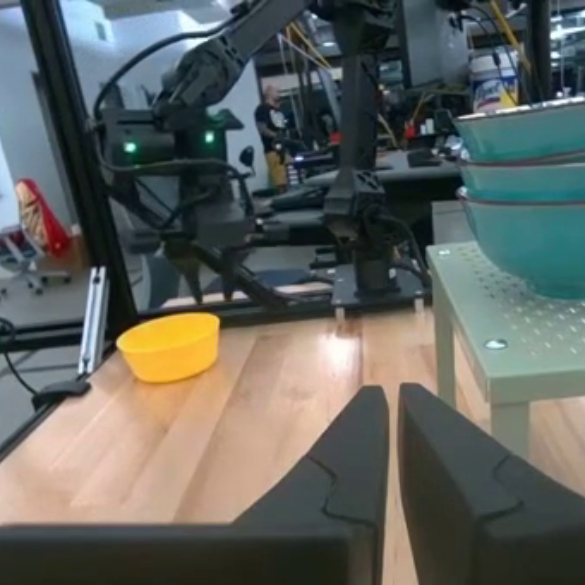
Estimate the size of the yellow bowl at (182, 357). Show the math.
Real size ≈ 10.7 cm
Opposite edges: (123, 358), (219, 339)
Apparent size = √((219 - 123)² + (358 - 339)²) = 98 px
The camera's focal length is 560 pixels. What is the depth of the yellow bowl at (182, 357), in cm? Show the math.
Depth = focal length × real size / apparent size = 560 × 10.7 / 98 = 61.1 cm
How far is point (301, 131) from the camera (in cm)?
421.0
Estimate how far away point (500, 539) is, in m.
0.056
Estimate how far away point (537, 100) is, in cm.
132.8
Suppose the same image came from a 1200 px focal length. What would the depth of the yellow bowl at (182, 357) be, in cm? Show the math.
Depth = focal length × real size / apparent size = 1200 × 10.7 / 98 = 131.0 cm
